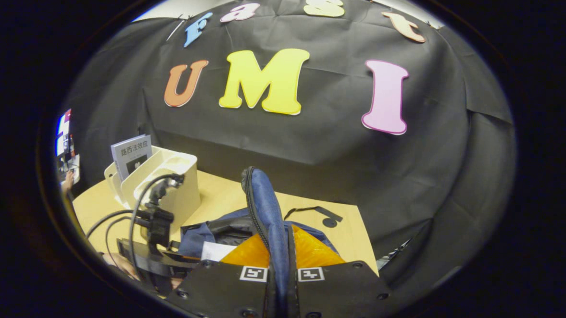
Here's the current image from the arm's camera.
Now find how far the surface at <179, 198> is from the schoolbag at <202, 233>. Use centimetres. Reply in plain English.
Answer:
The distance from the schoolbag at <202, 233> to the surface at <179, 198> is 12.6 centimetres.
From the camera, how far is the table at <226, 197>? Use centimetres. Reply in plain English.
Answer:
From the viewpoint of this photo, the table at <226, 197> is 56.0 centimetres away.
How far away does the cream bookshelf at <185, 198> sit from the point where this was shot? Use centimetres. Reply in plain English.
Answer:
The range from the camera to the cream bookshelf at <185, 198> is 38.4 centimetres.
